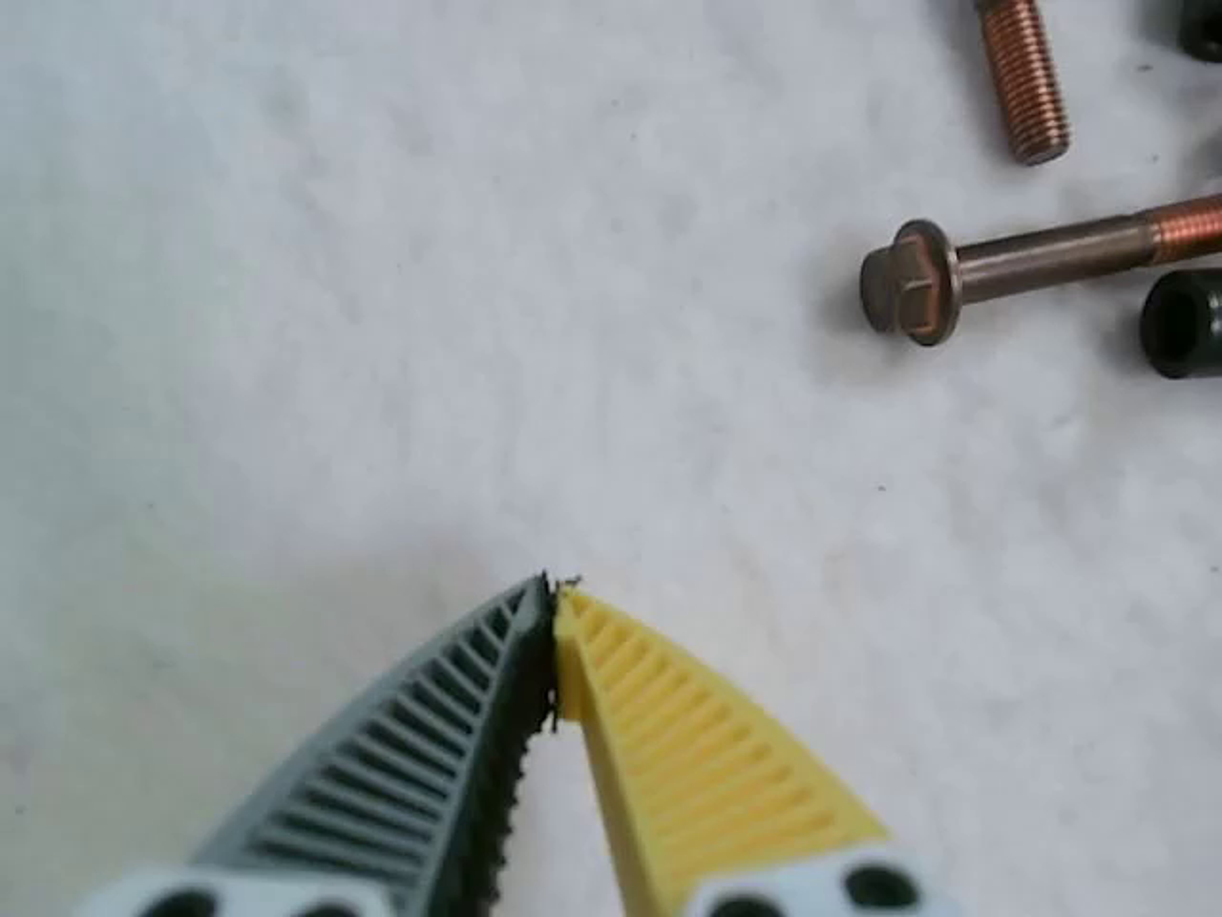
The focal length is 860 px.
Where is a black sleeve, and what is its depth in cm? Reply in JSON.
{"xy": [1186, 321], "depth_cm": 14.1}
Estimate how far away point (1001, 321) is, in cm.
15.0
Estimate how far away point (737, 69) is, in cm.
16.1
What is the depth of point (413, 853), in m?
0.084
